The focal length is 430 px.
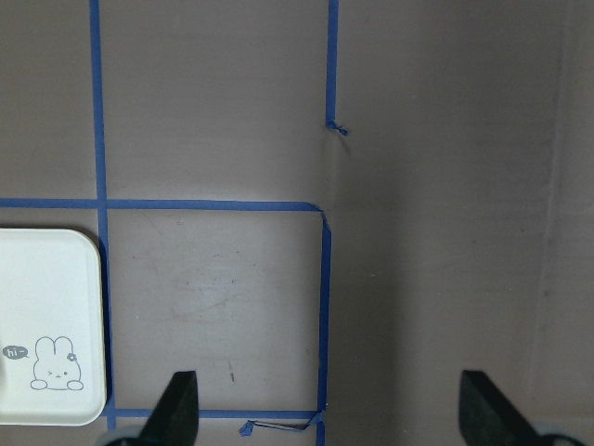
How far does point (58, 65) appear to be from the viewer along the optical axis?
43.6 centimetres

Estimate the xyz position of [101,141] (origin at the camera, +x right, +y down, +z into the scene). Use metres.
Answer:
(-0.206, -0.087, 0.448)

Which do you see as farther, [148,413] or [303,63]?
[148,413]

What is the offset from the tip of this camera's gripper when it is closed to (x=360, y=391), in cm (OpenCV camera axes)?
(5.7, 13.2, 33.0)

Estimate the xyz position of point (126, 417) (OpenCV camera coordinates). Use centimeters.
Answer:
(-19.7, 22.0, 49.1)

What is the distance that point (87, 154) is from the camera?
1.475ft

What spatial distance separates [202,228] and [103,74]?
7.29 inches

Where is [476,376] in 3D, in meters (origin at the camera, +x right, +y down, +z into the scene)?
(0.057, 0.049, 0.138)

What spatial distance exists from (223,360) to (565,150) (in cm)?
43.5

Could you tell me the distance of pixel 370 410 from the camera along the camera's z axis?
49.3 centimetres

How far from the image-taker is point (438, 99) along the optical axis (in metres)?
0.446

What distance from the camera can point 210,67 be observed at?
43.9 centimetres

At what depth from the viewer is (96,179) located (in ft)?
1.488

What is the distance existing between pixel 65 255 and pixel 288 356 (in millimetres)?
266

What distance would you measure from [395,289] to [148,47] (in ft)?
1.189

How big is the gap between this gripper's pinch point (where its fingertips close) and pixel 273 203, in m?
0.312

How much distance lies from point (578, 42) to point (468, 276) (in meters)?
0.267

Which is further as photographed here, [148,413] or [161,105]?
[148,413]

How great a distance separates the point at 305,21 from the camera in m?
0.434

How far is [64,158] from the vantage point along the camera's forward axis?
45.0cm

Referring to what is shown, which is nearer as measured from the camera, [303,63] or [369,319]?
[303,63]

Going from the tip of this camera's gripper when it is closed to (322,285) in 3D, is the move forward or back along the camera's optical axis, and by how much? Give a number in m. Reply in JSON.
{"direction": "forward", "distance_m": 0.312}

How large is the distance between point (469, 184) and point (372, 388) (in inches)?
9.89

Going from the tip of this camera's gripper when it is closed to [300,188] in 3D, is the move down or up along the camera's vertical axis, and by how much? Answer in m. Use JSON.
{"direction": "up", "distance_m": 0.096}

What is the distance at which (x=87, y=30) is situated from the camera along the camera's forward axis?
1.417 ft
